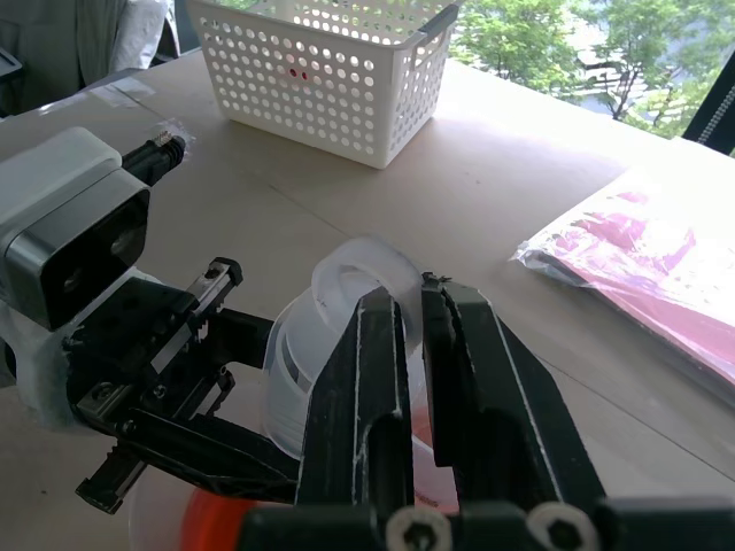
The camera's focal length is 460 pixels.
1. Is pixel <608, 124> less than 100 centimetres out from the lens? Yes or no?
Yes.
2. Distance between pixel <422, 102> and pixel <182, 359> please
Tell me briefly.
distance from pixel <422, 102> to pixel <182, 359> is roughly 43.9 centimetres
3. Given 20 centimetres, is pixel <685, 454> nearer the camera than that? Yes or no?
No.
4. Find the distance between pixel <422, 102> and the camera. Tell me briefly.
Looking through the camera, pixel <422, 102> is about 51.0 centimetres away.
